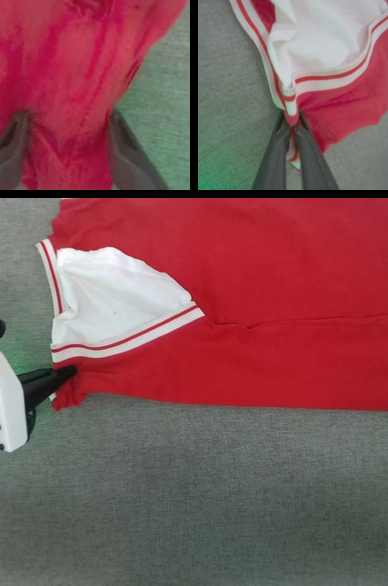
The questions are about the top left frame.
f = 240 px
Prompt: Camera-to-spot at (52, 73) range? Report lengths in meters. No need to be exact. Answer in a sentence.
Response: The camera is 0.09 metres from the spot at (52, 73).

Prompt: How far back from the lens is the spot at (161, 65)? Report lengths in meters. No need to be exact. Answer in a sentence.
Response: The depth is 0.09 metres.

Prompt: Report the point-to-point distance between the spot at (131, 96) and the spot at (5, 161). Report lengths in meters. No need to be exact. Tell me briefly.
Response: Approximately 0.05 metres.

Prompt: What's the straight distance from the spot at (161, 65) over to the spot at (52, 73)? Report lengths in meters. No need to be exact. Tell me briefly.
Response: Around 0.04 metres, point to point.

Prompt: quick q: the spot at (91, 85) under 0.2 metres from the cam? True or false?
Response: True

Prompt: Any idea how far the spot at (51, 182) is from the spot at (91, 85)? Report lengths in meters. No need to be exact. Tell me briefly.
Response: Looks like 0.04 metres.

Prompt: i need the depth for the spot at (179, 36)
Report lengths in meters. No need to be exact. Answer in a sentence.
Response: The camera is 0.09 metres from the spot at (179, 36).

Prompt: Tell me the distance from the camera to the spot at (5, 161). Report lengths in meters. No need to be exact. Tell me briefly.
Response: Close to 0.07 metres.

